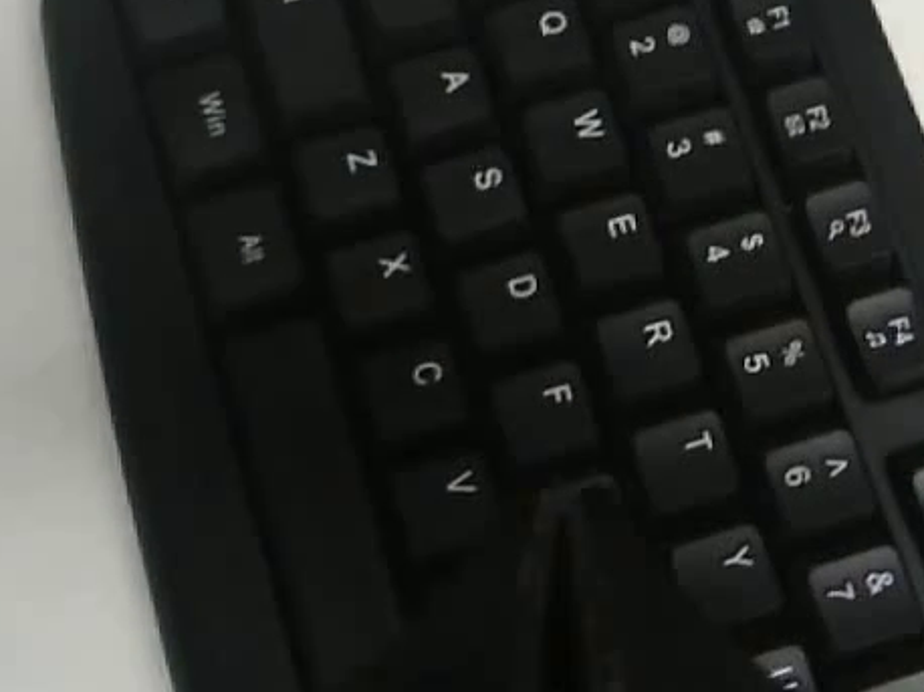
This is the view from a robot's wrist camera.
gripper-frame in-plane end effector move to the keyboard at column 483, row 198	Left by 1.1 cm and up by 3.8 cm
jaw tips to the keyboard at column 483, row 198 forward along the gripper's axis	5.8 cm
